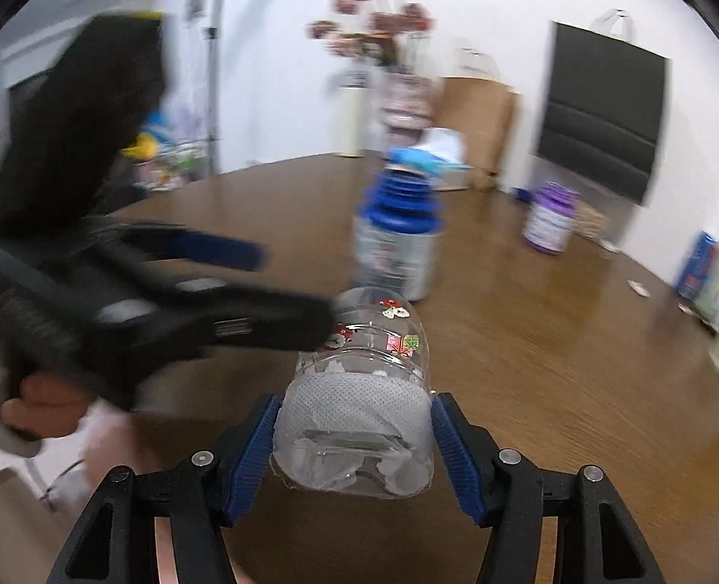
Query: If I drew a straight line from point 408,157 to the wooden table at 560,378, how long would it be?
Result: 50.1cm
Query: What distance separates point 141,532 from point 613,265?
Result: 64.6cm
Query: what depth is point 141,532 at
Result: 4.0cm
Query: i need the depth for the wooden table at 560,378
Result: 19.5cm
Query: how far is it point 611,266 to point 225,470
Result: 60.1cm
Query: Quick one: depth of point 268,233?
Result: 33.7cm
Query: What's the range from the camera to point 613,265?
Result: 41.4cm
